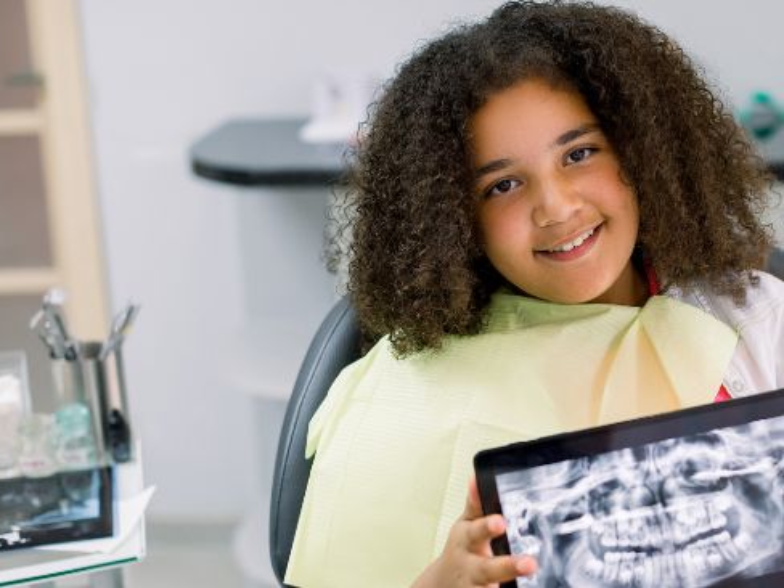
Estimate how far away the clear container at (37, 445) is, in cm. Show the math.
Edges: (34, 413), (37, 476)
Real size ≈ 7.8 cm
Apparent size = √((37 − 34)² + (476 − 413)²) = 63 px
Focal length ≈ 1480 px
Distance = focal length × real size / apparent size = 1480 × 7.8 / 63 = 183.2 cm
